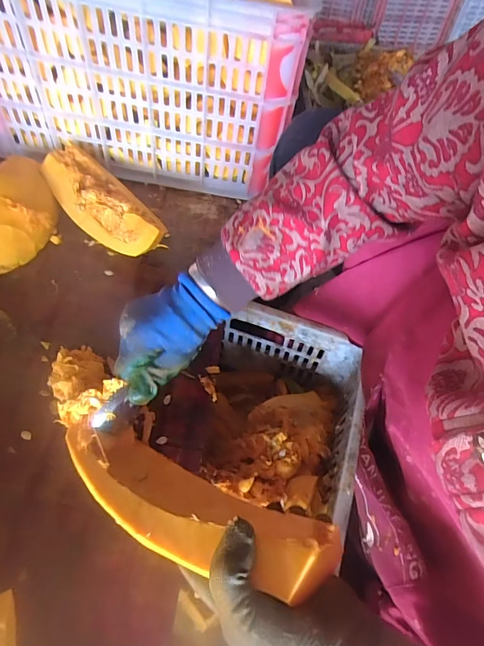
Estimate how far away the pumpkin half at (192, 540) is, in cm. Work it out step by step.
Endpoints: (67, 447), (340, 563)
True span ≈ 24.0 cm
Apparent span = √((340 - 67)² + (563 - 447)²) = 297 px
Focal length ≈ 390 px
Distance from the camera = focal length · true span / apparent span = 390 · 24.0 / 297 = 31.5 cm
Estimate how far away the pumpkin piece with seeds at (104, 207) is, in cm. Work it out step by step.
Endpoints: (47, 154), (149, 251)
True span ≈ 21.5 cm
Apparent span = √((149 - 47)² + (251 - 154)²) = 141 px
Distance from the camera = focal length · true span / apparent span = 390 · 21.5 / 141 = 59.5 cm
